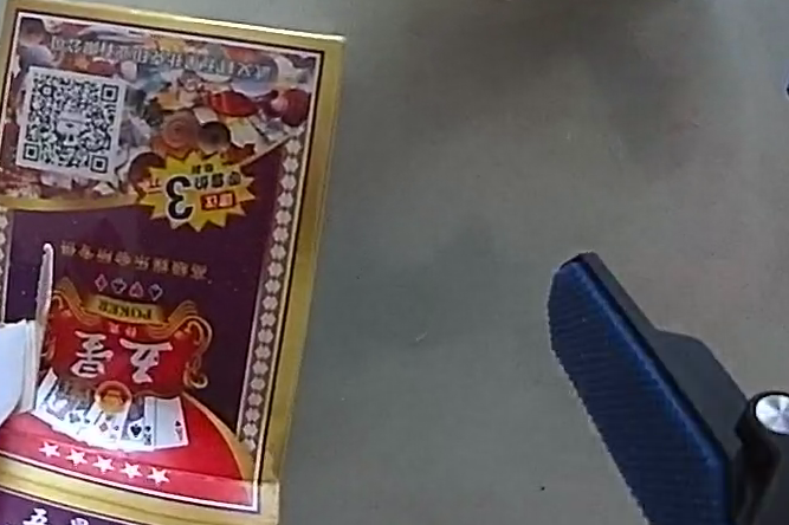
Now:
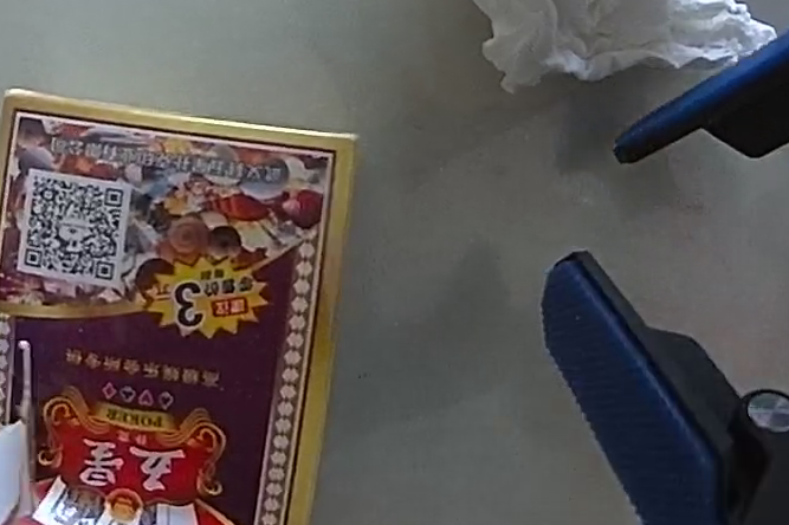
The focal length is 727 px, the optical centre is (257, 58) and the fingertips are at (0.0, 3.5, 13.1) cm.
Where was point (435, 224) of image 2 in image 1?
[426, 129]
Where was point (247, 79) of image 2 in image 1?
out of view
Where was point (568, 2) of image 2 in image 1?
out of view
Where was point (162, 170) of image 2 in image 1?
[156, 67]
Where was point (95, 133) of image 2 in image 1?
[92, 31]
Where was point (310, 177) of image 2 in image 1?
[298, 77]
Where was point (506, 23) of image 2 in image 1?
out of view
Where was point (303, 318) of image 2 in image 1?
[288, 213]
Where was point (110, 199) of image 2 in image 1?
[106, 95]
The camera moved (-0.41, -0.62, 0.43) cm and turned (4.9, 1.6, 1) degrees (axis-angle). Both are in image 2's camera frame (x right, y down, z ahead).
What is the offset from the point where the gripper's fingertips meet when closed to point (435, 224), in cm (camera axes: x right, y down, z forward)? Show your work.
Match in image 1: (426, 129)
Lens distortion: too large to triangulate
Depth ≈ 13.2 cm
Right of the camera ≈ 3.4 cm
Down from the camera ≈ 3.1 cm
From the fingertips = (right, down, depth) − fingertips = (3.4, 3.1, 13.2) − (0.0, 3.5, 13.1) = (3.4, -0.4, 0.1) cm
Between the fingers? maybe
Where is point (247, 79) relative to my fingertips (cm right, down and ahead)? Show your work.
Match in image 1: out of view, so can't triangulate
Depth ≈ 13.7 cm
Right of the camera = (x − centre x) × depth / focal length = (247 − 257) × 13.7 / 727 = -0.2 cm
Down from the camera = (y − centre y) × depth / focal length = (79 − 58) × 13.7 / 727 = 0.4 cm
From the fingertips = (right, down, depth) − fingertips = (-0.2, 0.4, 13.7) − (0.0, 3.5, 13.1) = (-0.2, -3.1, 0.6) cm
Between the fingers? no
